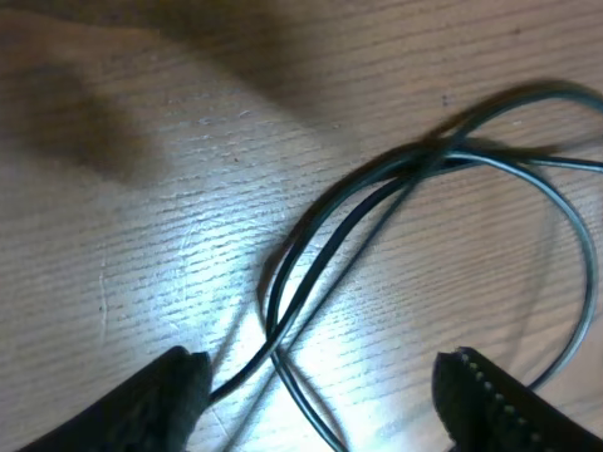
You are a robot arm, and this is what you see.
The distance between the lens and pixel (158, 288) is 6 in.
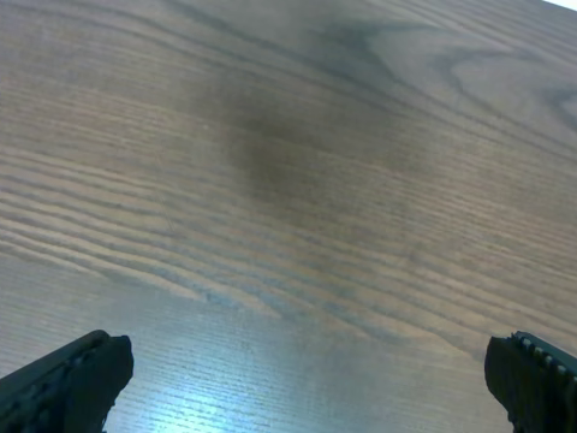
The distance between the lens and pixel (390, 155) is 13 in.
